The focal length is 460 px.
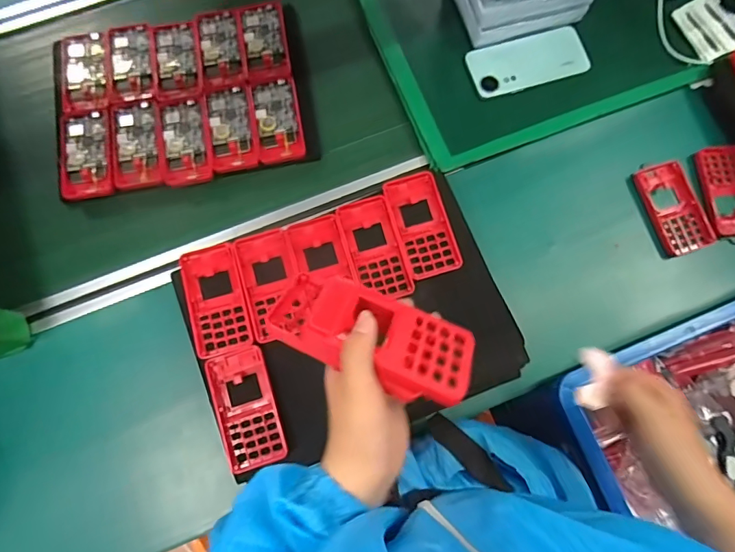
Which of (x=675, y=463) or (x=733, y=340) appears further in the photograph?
(x=733, y=340)

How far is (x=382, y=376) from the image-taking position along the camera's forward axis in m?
0.313

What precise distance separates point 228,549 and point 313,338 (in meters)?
0.142

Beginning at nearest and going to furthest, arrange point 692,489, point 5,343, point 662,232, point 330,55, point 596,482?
point 692,489, point 596,482, point 5,343, point 662,232, point 330,55

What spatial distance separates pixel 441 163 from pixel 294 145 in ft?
0.650

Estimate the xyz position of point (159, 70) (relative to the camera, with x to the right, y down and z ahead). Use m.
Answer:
(-0.289, -0.285, 0.638)

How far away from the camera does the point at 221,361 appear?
508 mm

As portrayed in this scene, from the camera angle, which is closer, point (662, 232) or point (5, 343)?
point (5, 343)

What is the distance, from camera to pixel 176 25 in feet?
2.141

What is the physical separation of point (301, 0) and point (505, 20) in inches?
11.84

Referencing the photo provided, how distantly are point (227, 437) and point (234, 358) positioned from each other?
0.083 meters

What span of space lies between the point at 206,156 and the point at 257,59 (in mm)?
160

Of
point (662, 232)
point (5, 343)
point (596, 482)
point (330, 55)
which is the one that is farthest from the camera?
point (330, 55)

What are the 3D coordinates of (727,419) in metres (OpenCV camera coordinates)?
(0.412, 0.164, 0.516)

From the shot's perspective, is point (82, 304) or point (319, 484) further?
point (82, 304)

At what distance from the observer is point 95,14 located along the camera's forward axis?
0.654 m

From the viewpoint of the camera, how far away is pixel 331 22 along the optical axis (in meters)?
0.671

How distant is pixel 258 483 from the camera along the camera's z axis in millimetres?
311

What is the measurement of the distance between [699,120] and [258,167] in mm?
621

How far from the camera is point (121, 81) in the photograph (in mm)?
634

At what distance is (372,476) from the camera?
299 millimetres

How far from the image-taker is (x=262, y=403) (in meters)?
0.500

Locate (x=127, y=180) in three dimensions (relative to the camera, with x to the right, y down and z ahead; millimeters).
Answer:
(-316, -125, 605)
